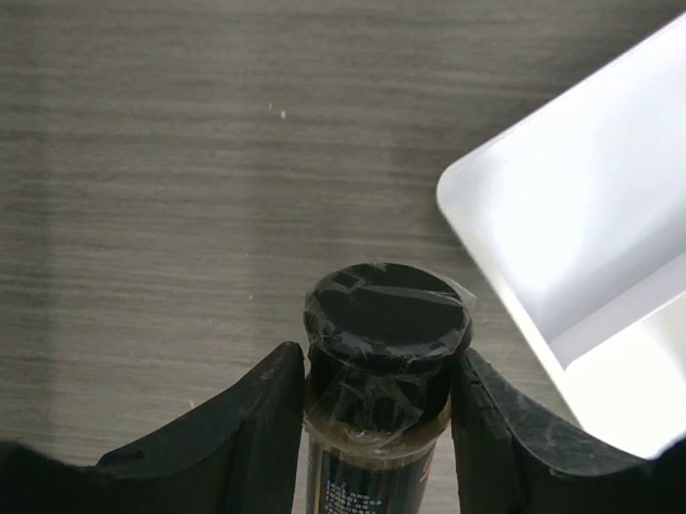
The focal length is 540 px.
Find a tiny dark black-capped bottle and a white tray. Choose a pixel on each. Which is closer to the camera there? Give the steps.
Tiny dark black-capped bottle: at (385, 315), depth ≈ 12.7 cm
White tray: at (661, 170), depth ≈ 22.7 cm
Depths: 12.7 < 22.7
Closer to the camera: tiny dark black-capped bottle
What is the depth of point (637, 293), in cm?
22.6
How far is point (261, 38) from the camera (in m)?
0.23
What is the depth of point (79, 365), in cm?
25.8
